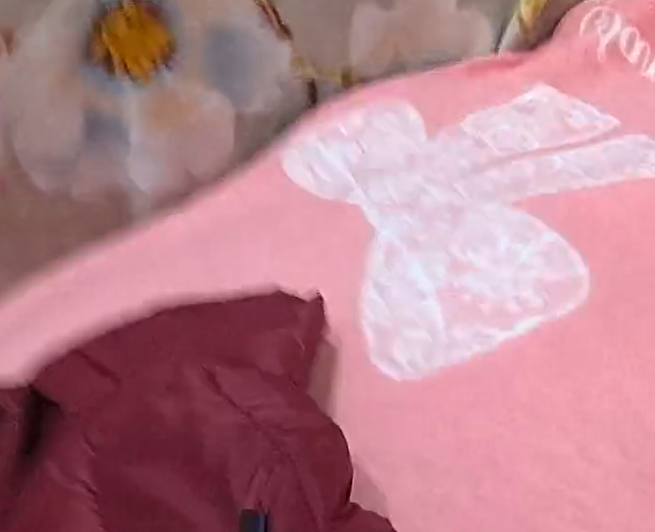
- depth from camera for the spot at pixel [200, 303]
- It's about 29.1 cm away.
- The spot at pixel [200, 303] to the spot at pixel [18, 148], how far?
- About 22.2 cm apart.
- By how much does the camera's distance to the spot at pixel [313, 306] exceed its distance to the spot at pixel [146, 438]?
- The spot at pixel [313, 306] is farther by 4.8 cm.
- Give the depth of the spot at pixel [18, 148] relative to the camera.
- 38.8 cm, roughly.
- Taking 26 cm as the threshold, is the spot at pixel [114, 133] beyond it from the camera?
- Yes
- I want the one farther from the camera, the spot at pixel [567, 212] or the spot at pixel [3, 294].
- the spot at pixel [3, 294]
- Please estimate how far the spot at pixel [3, 294] lies from the spot at pixel [114, 133].
- My estimate is 17.5 cm.
